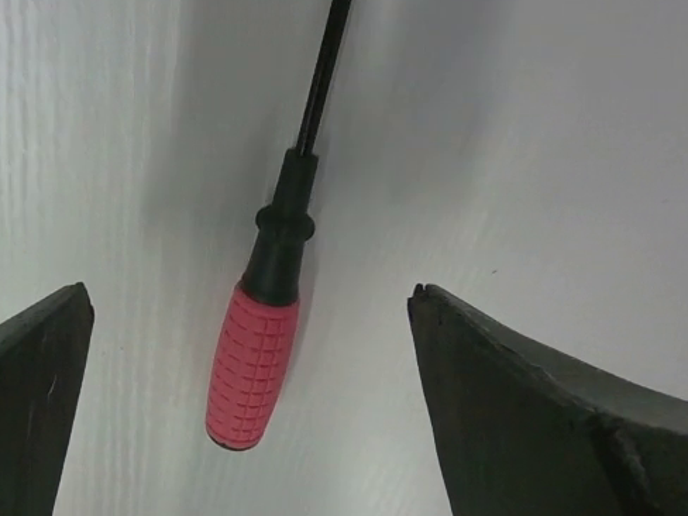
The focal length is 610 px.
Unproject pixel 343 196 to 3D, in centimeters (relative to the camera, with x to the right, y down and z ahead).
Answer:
(-0.1, -1.8, 17.7)

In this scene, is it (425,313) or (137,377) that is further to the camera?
(137,377)

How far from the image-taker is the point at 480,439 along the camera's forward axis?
111 millimetres

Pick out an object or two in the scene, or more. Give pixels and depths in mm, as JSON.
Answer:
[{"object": "screwdriver", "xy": [254, 368], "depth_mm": 180}]

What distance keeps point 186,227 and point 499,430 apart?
107 mm

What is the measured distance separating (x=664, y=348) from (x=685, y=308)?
0.057 ft

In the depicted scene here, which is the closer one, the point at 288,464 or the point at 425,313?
the point at 425,313

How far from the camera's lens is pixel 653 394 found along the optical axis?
3.58 inches

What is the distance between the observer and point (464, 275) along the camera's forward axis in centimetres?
19.9

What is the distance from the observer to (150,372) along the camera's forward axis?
0.662 feet

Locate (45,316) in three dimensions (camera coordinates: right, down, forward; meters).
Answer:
(-0.058, 0.012, 0.112)

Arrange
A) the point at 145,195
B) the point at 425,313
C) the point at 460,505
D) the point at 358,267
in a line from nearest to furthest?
1. the point at 460,505
2. the point at 425,313
3. the point at 145,195
4. the point at 358,267

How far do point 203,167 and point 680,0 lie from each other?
0.129m

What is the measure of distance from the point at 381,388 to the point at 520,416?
0.127 meters

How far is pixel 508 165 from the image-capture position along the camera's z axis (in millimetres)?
180

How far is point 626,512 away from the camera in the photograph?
0.071 m

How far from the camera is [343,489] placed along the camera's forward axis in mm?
247

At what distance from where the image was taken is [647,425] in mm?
72
